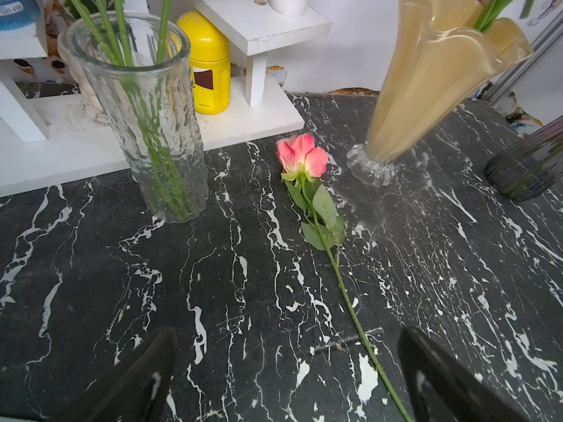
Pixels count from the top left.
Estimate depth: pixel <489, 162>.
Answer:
475 mm from the camera.
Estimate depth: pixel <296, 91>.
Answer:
544 mm from the camera.
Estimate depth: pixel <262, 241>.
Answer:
322 mm from the camera.
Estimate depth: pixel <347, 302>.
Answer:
296 mm from the camera.
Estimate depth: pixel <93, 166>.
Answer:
321 mm from the camera.
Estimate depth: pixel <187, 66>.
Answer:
180 mm from the camera.
